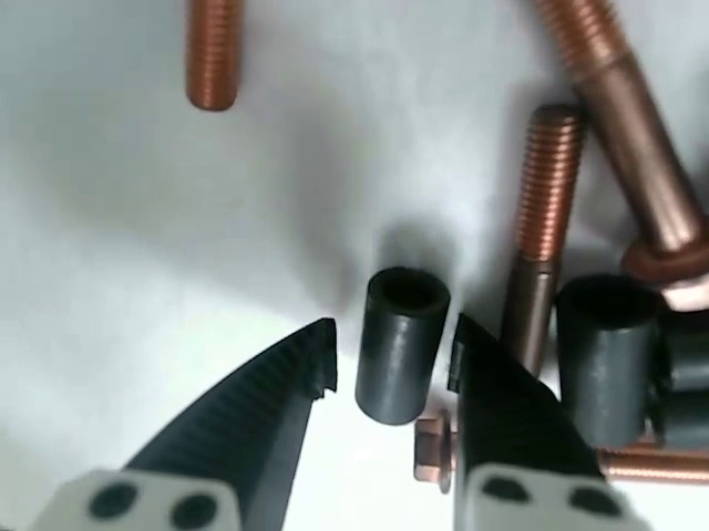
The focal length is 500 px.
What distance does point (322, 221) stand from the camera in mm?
138

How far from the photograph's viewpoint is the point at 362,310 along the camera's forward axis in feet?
0.495

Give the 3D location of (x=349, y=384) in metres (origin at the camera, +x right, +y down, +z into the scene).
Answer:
(-0.005, 0.039, 0.164)

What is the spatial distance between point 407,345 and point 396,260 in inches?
1.06

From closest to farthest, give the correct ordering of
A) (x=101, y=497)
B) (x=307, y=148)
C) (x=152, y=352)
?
(x=101, y=497) < (x=307, y=148) < (x=152, y=352)

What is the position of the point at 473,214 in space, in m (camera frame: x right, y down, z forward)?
(0.028, -0.013, 0.130)

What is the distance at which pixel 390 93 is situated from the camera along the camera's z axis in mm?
117

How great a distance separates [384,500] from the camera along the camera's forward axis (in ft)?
0.617

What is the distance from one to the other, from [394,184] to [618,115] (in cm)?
5.2

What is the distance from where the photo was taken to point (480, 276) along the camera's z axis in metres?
0.138

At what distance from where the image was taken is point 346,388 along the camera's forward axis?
16.5cm

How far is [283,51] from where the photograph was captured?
116 mm

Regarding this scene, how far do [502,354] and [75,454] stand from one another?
0.613 feet

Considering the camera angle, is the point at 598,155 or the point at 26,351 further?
the point at 26,351

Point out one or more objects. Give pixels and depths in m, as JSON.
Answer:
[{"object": "short bolt", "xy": [541, 221], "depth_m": 0.118}, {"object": "long bolt", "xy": [630, 122], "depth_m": 0.102}, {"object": "lone bolt", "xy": [209, 54], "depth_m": 0.112}]

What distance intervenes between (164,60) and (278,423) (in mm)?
90

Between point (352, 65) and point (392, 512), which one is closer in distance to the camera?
point (352, 65)

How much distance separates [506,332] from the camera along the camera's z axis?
0.448 feet
